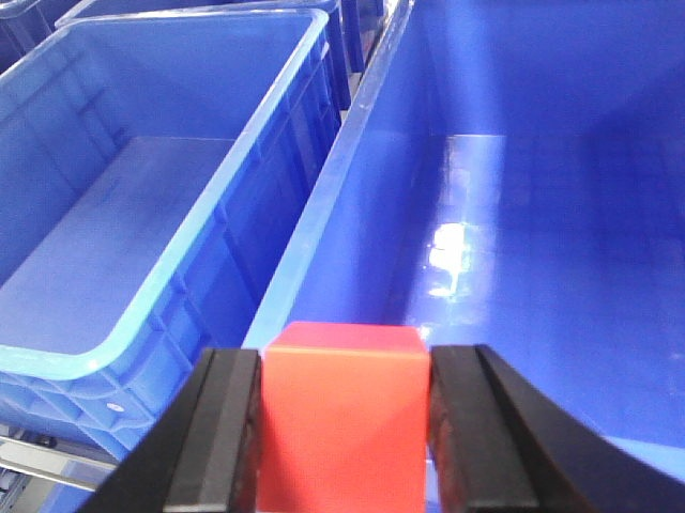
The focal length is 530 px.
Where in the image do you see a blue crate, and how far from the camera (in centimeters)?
[557,214], 51.1 centimeters

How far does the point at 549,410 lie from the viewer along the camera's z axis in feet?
0.266

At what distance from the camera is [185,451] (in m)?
0.079

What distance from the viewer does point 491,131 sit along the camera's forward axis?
0.620 m

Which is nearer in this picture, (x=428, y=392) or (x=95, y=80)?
(x=428, y=392)

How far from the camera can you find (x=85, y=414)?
309 mm

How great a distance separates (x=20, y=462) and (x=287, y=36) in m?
0.459

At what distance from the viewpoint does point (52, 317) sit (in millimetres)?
503

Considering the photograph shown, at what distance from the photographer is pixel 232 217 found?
377 mm

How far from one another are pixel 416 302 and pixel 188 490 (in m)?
0.397

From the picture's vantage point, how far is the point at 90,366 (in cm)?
26.7

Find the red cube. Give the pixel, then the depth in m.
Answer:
(345, 410), 0.102 m

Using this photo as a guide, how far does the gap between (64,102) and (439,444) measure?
640 mm

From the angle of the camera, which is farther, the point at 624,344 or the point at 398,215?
the point at 398,215

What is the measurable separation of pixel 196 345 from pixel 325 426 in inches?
10.27

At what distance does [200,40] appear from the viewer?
0.591m

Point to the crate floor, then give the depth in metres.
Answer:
[455, 251], 0.497 metres

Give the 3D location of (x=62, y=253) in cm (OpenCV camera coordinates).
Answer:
(-29.7, 1.6, 56.9)

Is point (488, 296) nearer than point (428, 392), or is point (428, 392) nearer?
point (428, 392)

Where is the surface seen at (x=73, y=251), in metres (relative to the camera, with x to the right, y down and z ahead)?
(-0.286, 0.014, 0.570)
